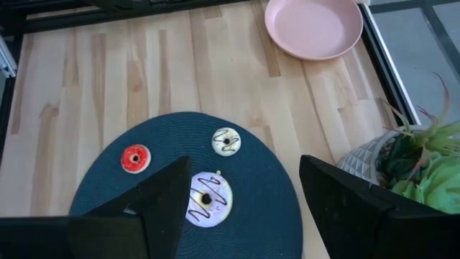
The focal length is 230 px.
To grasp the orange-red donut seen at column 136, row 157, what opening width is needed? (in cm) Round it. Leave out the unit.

5

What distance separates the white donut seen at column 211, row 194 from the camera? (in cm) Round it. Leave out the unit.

37

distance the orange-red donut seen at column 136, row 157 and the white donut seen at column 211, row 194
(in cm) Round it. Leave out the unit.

15

